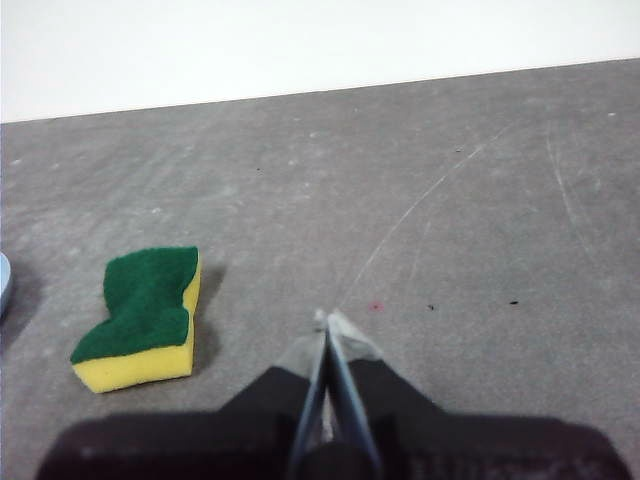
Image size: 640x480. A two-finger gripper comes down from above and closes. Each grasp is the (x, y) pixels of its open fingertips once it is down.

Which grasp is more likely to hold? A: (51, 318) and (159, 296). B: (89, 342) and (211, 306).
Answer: B

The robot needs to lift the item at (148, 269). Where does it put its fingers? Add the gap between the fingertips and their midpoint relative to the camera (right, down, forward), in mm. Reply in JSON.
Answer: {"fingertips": [[103, 302], [207, 303]], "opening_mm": 82, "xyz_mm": [-126, 46, 326]}

